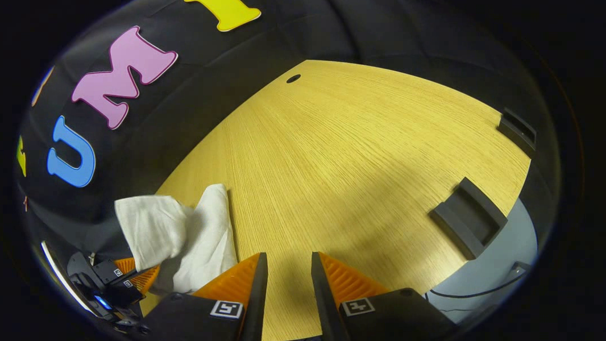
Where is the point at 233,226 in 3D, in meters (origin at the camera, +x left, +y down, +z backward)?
(0.121, 0.113, -0.292)

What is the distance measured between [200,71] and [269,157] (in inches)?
18.60

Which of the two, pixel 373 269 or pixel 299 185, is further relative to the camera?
pixel 299 185

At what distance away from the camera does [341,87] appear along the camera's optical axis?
1.254 feet

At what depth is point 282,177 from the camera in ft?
0.99

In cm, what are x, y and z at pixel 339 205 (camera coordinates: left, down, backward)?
(-4.6, 4.9, -22.0)

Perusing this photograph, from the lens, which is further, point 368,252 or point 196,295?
point 368,252

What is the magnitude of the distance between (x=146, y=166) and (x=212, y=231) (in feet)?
1.98

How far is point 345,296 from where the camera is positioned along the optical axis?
0.243 ft

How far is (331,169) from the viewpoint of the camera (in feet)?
0.86

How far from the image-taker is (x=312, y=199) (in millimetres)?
247

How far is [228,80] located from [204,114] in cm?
17.3

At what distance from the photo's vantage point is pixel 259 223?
26.7cm

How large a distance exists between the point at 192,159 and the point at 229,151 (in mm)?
250

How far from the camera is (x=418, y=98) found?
0.820ft

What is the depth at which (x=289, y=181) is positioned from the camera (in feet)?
0.95

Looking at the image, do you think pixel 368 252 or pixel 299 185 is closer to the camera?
pixel 368 252

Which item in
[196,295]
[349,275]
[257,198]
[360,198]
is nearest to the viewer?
[196,295]

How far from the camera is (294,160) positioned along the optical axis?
1.024ft

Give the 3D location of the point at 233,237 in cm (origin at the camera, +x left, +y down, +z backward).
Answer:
(11.6, 13.0, -27.5)

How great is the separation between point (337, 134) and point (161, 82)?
1.956 ft

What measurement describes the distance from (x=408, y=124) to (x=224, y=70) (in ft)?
2.01

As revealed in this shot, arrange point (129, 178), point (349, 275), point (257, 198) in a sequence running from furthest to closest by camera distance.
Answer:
point (129, 178), point (257, 198), point (349, 275)
